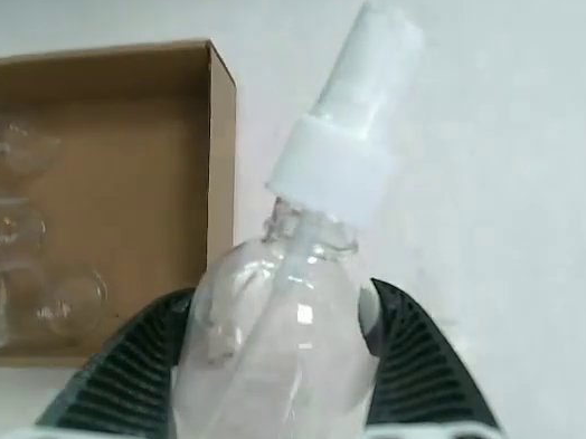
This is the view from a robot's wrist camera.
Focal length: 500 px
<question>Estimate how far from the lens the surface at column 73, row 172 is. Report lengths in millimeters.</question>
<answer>Approximately 287 millimeters</answer>
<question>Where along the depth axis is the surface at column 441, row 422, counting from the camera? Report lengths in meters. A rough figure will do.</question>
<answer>Approximately 0.08 meters</answer>
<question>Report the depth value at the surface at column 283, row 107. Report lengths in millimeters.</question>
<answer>Approximately 277 millimeters</answer>
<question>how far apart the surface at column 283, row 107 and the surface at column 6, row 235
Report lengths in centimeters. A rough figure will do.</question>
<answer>Approximately 17 centimeters</answer>
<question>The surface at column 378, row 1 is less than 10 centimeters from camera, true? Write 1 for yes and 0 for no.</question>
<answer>0</answer>
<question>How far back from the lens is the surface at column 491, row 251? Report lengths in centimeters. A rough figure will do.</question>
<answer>Approximately 25 centimeters</answer>
